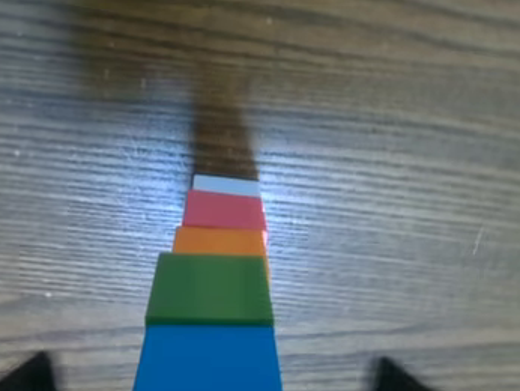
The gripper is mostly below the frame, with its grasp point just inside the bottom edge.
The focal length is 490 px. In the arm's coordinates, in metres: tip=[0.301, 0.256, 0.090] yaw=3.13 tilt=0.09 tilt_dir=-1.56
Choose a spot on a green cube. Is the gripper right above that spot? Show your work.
Green cube: at (209, 287)
Where the gripper would land: (210, 381)
Offset right in the picture ~ 0.000 m
Offset up in the picture ~ 0.011 m
Picture right, in the arm's axes = (cos(yaw), sin(yaw)) = (cos(3.13), sin(3.13)) = (-1.000, 0.012)
Picture up, in the arm's axes = (-sin(yaw), cos(yaw)) = (-0.012, -1.000)
Move = offset right * picture right + offset up * picture up = 0.000 * (-1.000, 0.012) + 0.011 * (-0.012, -1.000) = (0.000, -0.011) m
New position = tip + move = (0.301, 0.256) + (0.000, -0.011) = (0.301, 0.245) m
Length of the move = sqrt(0.000**2 + (-0.011)**2) = 0.011 m
Lined up (within 0.02 m)? 0.011 < 0.02, so yes
